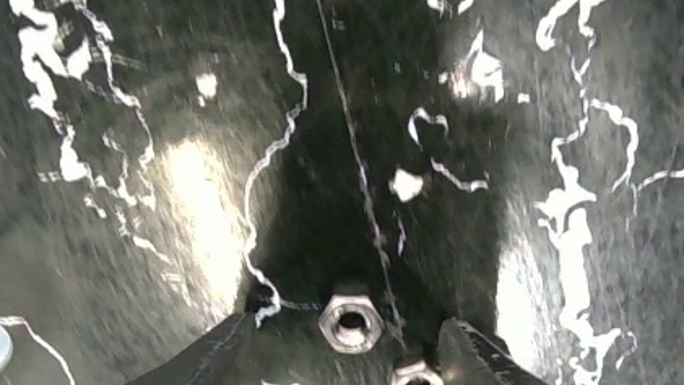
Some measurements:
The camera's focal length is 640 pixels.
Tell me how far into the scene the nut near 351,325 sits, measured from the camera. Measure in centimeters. 15.4 centimeters
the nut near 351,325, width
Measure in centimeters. 1.6 centimeters
